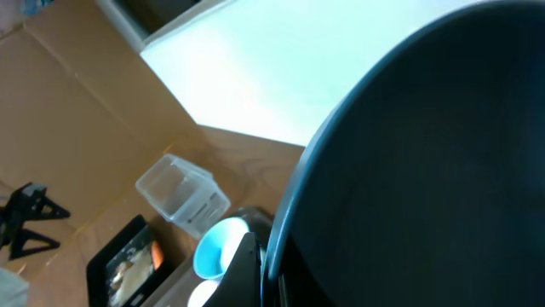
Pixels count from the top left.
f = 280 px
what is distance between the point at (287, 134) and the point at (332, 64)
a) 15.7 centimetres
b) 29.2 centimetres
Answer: b
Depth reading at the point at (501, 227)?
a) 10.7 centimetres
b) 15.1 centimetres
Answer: b
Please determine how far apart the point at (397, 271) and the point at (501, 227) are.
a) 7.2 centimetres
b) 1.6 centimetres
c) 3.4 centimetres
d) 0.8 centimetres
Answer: a
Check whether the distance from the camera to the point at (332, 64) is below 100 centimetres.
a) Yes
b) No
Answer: a
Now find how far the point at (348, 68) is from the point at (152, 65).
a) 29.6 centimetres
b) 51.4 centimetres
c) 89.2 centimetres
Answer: c
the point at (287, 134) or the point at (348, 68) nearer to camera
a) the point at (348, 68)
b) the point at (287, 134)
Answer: a
